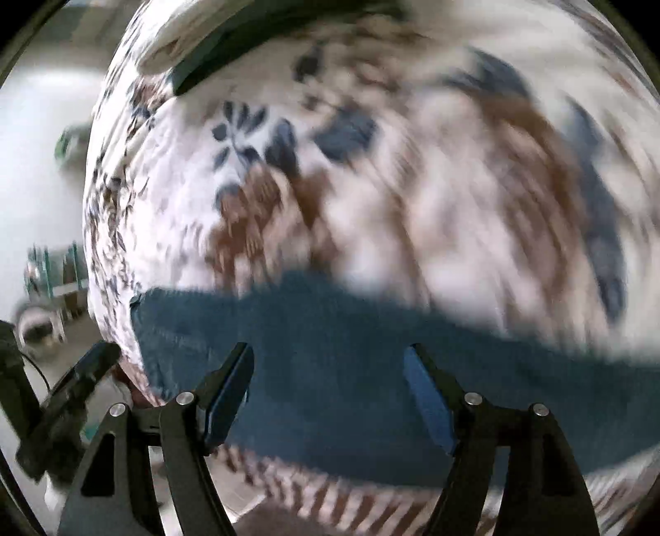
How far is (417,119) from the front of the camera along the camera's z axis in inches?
5.19

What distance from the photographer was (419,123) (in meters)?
0.131

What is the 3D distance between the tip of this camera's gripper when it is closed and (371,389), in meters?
0.065

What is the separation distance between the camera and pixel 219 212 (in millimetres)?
211

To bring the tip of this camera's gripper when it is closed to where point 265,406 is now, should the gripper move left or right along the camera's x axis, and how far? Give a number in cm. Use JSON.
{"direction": "left", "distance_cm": 5.9}

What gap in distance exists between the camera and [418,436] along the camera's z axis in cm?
15.8

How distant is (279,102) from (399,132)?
10.5 centimetres

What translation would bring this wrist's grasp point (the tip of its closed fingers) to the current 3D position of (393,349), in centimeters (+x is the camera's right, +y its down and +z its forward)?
(4.2, 1.1, 3.3)

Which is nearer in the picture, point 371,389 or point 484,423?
point 484,423

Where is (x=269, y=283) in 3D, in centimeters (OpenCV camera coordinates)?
(-4.7, 0.4, 19.8)

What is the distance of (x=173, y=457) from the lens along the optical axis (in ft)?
0.151

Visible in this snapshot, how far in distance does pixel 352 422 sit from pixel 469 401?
0.130 m

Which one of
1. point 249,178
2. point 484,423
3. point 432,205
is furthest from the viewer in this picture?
point 249,178

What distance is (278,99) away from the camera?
0.169 meters

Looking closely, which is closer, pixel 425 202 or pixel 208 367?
pixel 425 202

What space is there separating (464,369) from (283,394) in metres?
0.143

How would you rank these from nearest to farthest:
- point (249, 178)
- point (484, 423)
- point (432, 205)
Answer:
point (484, 423) < point (432, 205) < point (249, 178)

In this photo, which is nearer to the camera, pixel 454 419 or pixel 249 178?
pixel 454 419

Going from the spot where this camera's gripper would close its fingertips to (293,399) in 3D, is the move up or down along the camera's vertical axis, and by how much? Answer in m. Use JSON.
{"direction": "down", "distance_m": 0.063}

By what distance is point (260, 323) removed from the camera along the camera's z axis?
202 mm

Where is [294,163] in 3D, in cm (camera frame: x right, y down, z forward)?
(-2.6, -8.6, 17.5)

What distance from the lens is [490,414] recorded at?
0.061 meters

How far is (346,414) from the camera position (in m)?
0.176

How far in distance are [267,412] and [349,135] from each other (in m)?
0.236

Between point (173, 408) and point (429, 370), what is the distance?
0.096 meters

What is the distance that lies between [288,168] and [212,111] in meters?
0.126

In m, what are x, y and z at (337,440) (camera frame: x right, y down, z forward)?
(0.006, 0.135, 0.180)
